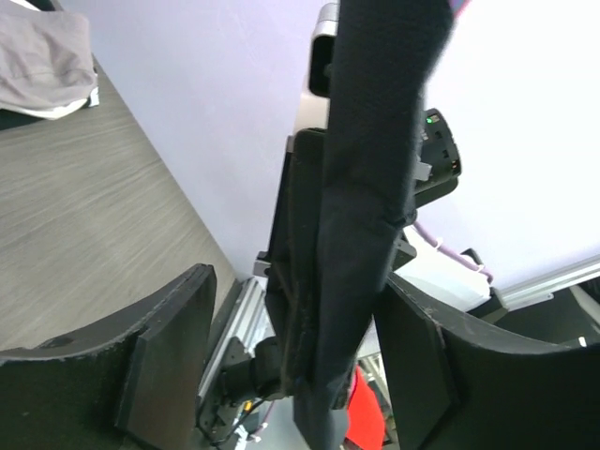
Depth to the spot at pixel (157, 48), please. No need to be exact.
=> 72 centimeters
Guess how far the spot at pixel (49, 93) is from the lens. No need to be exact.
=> 46 centimeters
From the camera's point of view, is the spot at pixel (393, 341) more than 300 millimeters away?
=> Nope
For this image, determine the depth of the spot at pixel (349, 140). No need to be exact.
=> 10 centimeters
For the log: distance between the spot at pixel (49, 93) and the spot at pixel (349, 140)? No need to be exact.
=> 51 centimeters
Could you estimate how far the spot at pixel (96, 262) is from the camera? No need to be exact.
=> 50 centimeters
